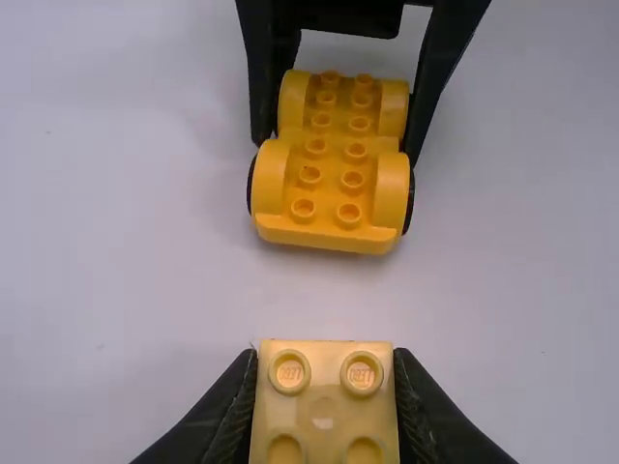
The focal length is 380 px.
### Work out how far pixel (131, 227) is from pixel (304, 411). Give it in centimetres. No need to be exact.
11 cm

### Estimate the real-world distance between pixel (3, 151) and pixel (275, 349). Give it in centimetres. No need to be exact.
18 cm

### Less than 10 cm from the camera: is that where pixel (451, 151) is? Yes or no?
no

### Compute the depth of pixel (131, 227) in camera coordinates. Give it in centimetres. No need to be exact.
16 cm

### Does pixel (29, 220) lie beyond 8.7 cm of the camera? Yes or no?
yes

### Does the camera see pixel (3, 151) at a greater distance than pixel (275, 349)? Yes or no?
yes

### Work out how far pixel (203, 417) is from the camera's viewpoint. Give it in centimetres. No need to be exact.
6 cm

### How much distance separates the camera from pixel (304, 411), in centimetres? No need to be exact.
8 cm

